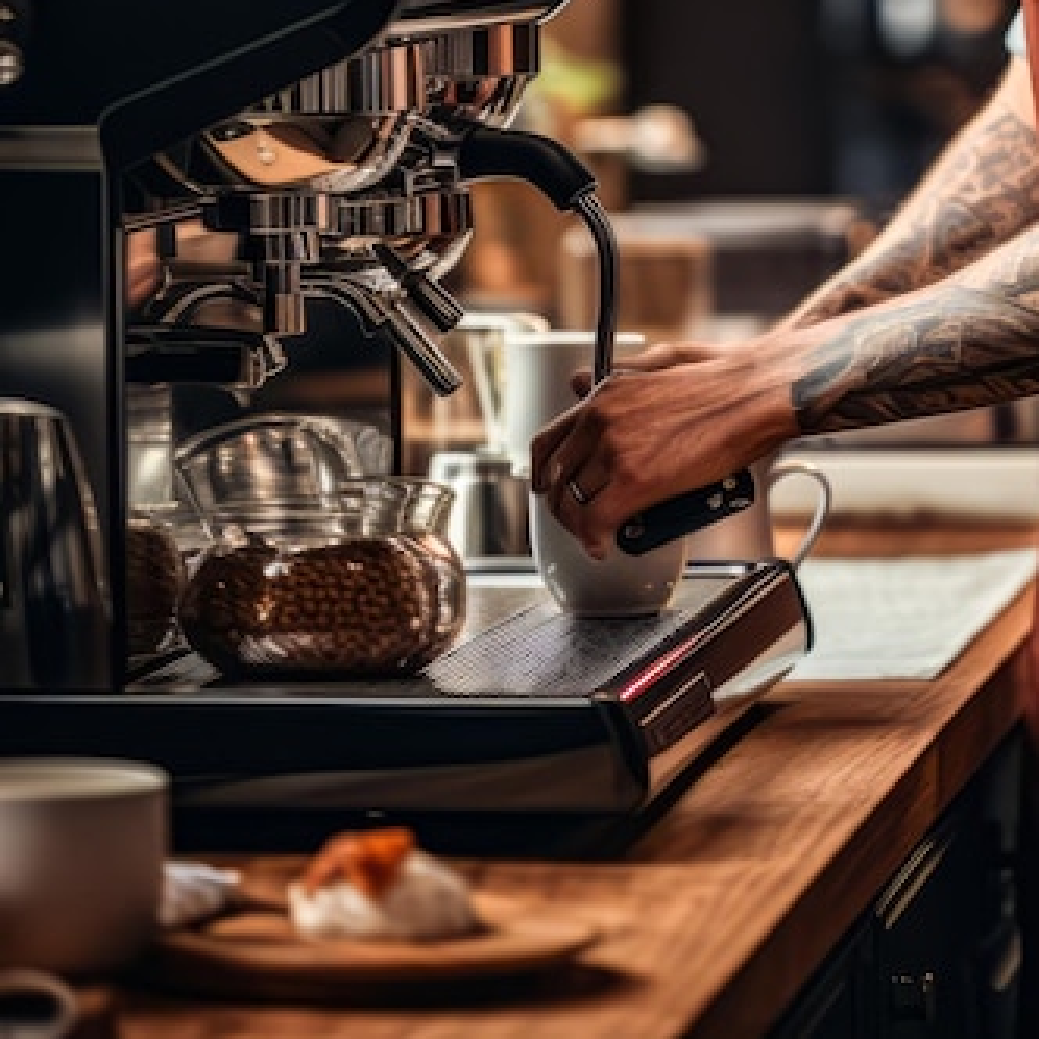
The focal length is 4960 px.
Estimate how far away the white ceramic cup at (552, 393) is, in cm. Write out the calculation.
Opposite edges: (640, 334), (515, 473)
Actual size: about 10.3 cm
Apparent size = sqrt((640 - 515)^2 + (473 - 334)^2) = 187 px
Distance from the camera = focal length * actual size / apparent size = 4960 * 10.3 / 187 = 273.2 cm
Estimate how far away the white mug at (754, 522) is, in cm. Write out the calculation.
Opposite edges: (800, 459), (710, 564)
Actual size: about 7.6 cm
Apparent size = sqrt((800 - 710)^2 + (564 - 459)^2) = 138 px
Distance from the camera = focal length * actual size / apparent size = 4960 * 7.6 / 138 = 273.2 cm
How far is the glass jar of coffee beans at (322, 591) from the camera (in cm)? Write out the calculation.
Opposite edges: (183, 587), (465, 587)
Actual size: about 12.5 cm
Apparent size = 465 - 183 = 282 px
Distance from the camera = focal length * actual size / apparent size = 4960 * 12.5 / 282 = 219.9 cm
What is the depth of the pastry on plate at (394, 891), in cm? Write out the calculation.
Opposite edges: (286, 896), (473, 897)
Actual size: about 7.3 cm
Apparent size = sqrt((473 - 286)^2 + (897 - 896)^2) = 187 px
Distance from the camera = focal length * actual size / apparent size = 4960 * 7.3 / 187 = 193.6 cm
